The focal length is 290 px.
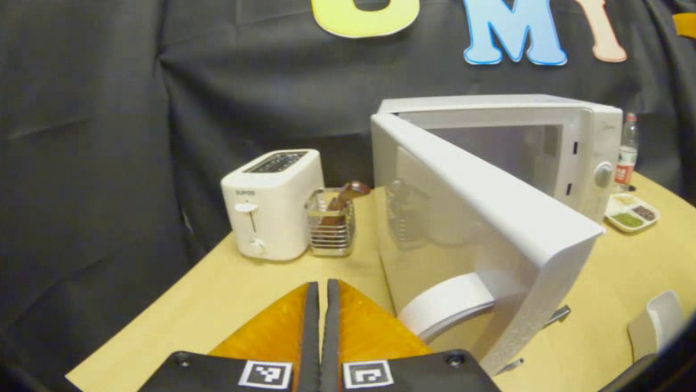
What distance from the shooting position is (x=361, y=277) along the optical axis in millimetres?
458

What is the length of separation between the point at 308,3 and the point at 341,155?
20.04 inches

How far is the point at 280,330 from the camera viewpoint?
4.02 inches

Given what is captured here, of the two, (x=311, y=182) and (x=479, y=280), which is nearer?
(x=479, y=280)

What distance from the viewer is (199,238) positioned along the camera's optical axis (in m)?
0.94

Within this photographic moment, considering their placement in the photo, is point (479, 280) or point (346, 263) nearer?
point (479, 280)

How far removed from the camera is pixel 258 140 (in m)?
0.79

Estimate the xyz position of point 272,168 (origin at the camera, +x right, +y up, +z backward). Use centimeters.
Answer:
(-14.0, 5.6, -51.2)

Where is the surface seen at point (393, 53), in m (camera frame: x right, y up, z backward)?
(0.130, 0.423, -0.662)

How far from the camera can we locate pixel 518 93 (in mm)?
662

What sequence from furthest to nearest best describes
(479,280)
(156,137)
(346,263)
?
(156,137)
(346,263)
(479,280)

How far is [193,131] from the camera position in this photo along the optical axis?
31.05 inches

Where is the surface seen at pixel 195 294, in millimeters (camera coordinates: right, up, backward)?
(-254, -205, -415)

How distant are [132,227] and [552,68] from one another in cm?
135.4

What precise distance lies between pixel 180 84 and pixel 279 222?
2.138 feet

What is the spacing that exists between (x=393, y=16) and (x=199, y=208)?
921mm

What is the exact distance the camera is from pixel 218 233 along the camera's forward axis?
3.041 ft

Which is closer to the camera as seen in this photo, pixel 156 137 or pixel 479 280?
pixel 479 280

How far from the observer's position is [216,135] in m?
0.80

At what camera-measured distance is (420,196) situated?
8.11 inches

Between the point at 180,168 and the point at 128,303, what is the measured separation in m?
0.55

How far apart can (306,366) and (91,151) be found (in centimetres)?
79.5

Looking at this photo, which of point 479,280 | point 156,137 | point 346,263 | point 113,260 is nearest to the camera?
point 479,280
